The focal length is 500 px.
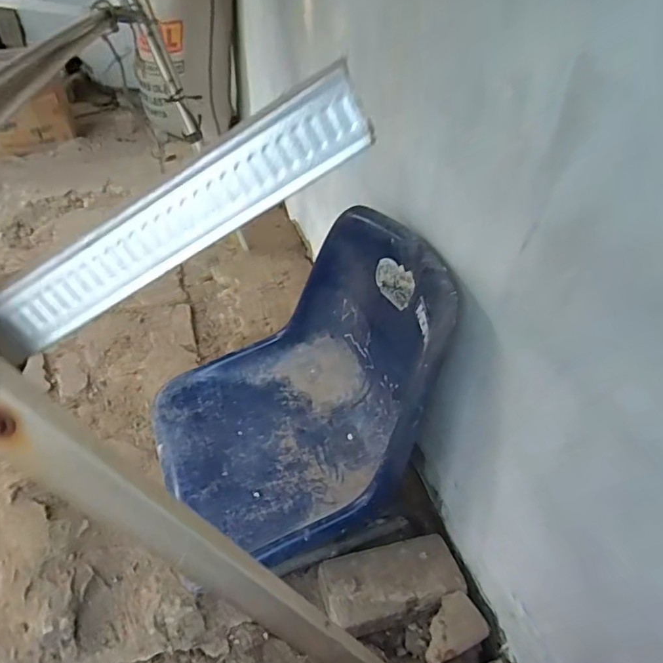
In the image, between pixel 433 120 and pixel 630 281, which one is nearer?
pixel 630 281

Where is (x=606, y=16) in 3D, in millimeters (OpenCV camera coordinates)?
(217, -243, 439)

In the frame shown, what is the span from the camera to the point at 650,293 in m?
0.421

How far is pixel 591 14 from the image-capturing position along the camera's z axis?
1.476 feet

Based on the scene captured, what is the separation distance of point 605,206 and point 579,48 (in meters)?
0.133

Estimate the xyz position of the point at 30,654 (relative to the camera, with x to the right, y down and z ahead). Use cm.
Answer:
(-43.4, 46.7, 65.3)

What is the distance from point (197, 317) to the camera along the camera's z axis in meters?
1.328

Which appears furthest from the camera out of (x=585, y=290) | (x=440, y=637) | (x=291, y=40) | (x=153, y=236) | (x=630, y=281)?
(x=291, y=40)

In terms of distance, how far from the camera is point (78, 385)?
3.620 ft

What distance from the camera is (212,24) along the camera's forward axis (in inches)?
80.67

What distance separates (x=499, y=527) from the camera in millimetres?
679

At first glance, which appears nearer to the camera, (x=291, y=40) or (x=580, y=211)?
(x=580, y=211)

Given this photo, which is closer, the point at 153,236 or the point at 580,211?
the point at 153,236

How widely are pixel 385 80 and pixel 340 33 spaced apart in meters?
0.251

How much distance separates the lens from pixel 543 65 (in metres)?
0.505

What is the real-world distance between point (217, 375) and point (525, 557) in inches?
25.38

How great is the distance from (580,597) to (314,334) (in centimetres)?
63.2

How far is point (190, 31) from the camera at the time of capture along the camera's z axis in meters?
2.005

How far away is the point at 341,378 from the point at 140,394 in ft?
1.498

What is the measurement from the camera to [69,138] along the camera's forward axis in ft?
7.199

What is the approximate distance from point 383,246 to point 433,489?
42.7 centimetres

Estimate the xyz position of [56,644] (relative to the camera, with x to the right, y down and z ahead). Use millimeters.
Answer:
(-401, 457, 662)

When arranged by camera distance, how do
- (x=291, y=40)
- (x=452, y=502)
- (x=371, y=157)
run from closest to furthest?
(x=452, y=502), (x=371, y=157), (x=291, y=40)
